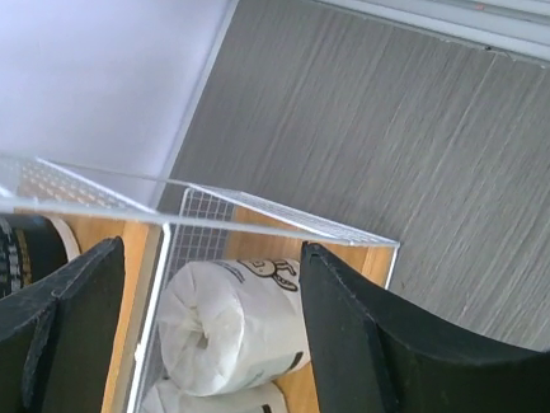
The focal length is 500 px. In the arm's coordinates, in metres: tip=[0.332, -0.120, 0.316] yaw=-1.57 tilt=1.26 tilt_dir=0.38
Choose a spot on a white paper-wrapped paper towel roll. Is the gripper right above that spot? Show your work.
White paper-wrapped paper towel roll: pixel (231, 327)
Going straight down, the gripper lands at: (536, 279)
Offset right in the image ≈ -0.168 m
Offset up in the image ≈ -0.034 m
Image right, in the arm's axes = (cos(yaw), sin(yaw)) = (cos(-1.57), sin(-1.57)) = (0.001, -1.000)
Image up, in the arm's axes = (-sin(yaw), cos(yaw)) = (1.000, 0.001)
Move = offset right × image right + offset up × image up = -0.168 × (0.001, -1.000) + (-0.034) × (1.000, 0.001) = (-0.034, 0.168) m
Target = tip + move = (0.332, -0.120) + (-0.034, 0.168) = (0.298, 0.048) m
Distance to move = √((-0.034)² + 0.168²) = 0.171 m
Lined up (within 0.02 m)? 0.171 ≥ 0.02, so no
